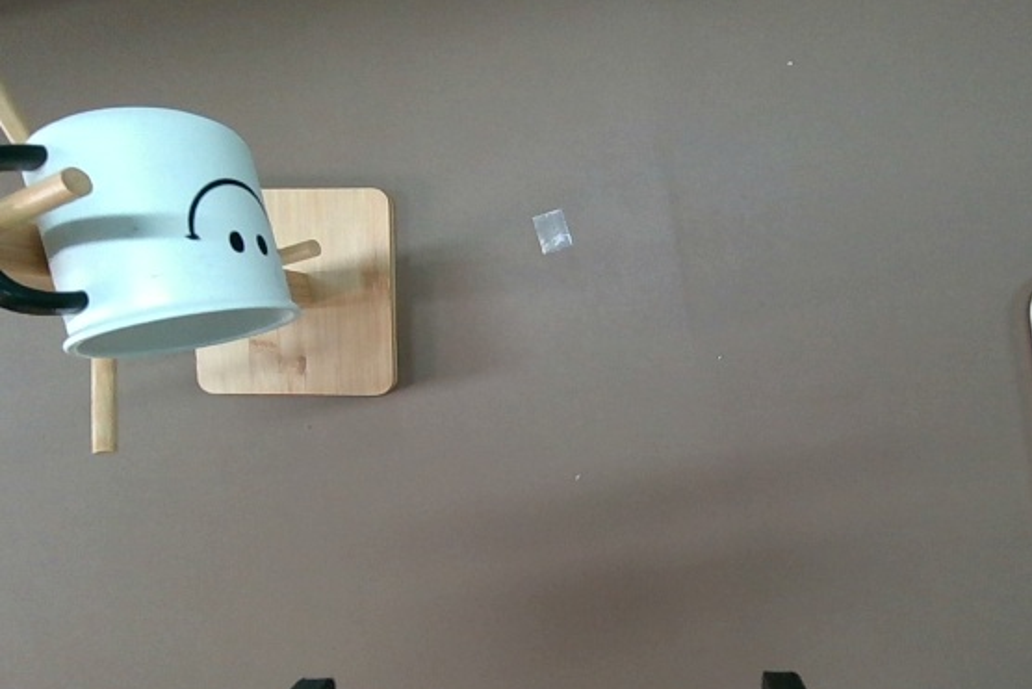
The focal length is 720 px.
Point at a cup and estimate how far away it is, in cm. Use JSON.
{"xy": [158, 227], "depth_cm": 28.7}
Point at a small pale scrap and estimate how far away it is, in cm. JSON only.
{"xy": [552, 233], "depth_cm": 55.9}
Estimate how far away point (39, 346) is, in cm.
59.2
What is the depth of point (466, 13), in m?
0.545
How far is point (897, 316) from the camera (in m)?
0.551
